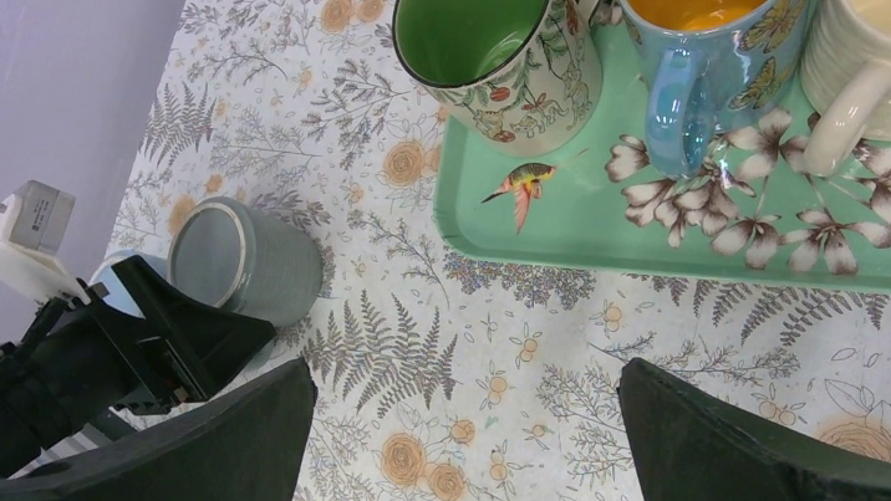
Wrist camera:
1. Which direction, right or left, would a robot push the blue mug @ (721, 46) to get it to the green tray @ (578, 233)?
Left
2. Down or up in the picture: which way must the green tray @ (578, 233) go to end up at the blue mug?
Up
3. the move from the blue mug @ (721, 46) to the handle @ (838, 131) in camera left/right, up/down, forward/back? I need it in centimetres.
Right by 5.7 centimetres, down by 3.6 centimetres, forward by 0.6 centimetres
